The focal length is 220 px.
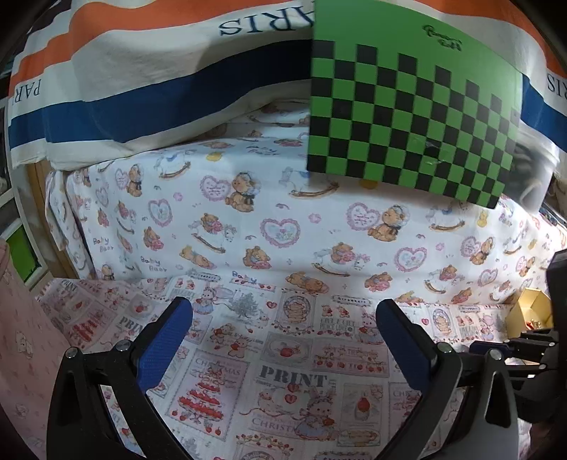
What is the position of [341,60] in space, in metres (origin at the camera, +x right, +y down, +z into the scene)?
(0.035, -0.104, 0.095)

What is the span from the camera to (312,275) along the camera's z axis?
0.22 meters

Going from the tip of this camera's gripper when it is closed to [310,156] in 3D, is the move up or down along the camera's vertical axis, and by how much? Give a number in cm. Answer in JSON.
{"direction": "up", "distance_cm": 8.8}

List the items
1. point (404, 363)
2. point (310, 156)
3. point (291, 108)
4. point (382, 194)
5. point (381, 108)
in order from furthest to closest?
point (291, 108), point (382, 194), point (310, 156), point (381, 108), point (404, 363)

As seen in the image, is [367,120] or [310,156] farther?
[310,156]

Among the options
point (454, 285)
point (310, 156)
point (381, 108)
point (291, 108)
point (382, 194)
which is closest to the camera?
point (381, 108)

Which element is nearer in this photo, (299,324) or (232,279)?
(299,324)

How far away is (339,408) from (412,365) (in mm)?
100

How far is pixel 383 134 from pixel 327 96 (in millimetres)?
43

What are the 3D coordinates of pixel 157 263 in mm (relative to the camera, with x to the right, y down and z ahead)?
(-163, 36, 249)

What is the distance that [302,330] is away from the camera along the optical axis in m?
0.19

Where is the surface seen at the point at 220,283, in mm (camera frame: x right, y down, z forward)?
(-72, 55, 241)

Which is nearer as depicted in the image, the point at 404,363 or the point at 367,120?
the point at 404,363

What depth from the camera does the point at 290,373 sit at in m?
0.15

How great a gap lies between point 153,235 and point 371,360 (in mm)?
265

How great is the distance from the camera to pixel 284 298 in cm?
22.6

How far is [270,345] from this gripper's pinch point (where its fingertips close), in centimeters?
7.8

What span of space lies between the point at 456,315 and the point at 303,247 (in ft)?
0.70

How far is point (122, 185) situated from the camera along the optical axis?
203 mm

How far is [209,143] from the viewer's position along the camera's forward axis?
0.726 feet

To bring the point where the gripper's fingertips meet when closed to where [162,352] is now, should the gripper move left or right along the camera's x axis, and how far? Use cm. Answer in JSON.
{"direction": "left", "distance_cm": 5.0}

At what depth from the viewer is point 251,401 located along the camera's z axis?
12.9 centimetres

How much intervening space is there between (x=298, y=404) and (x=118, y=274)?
0.34 m

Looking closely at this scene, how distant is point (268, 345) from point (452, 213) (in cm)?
20.5

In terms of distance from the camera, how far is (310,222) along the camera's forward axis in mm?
188

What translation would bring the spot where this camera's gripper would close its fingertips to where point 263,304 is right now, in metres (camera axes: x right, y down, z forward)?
(-0.020, 0.037, 0.088)

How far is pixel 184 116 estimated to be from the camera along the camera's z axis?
0.610ft
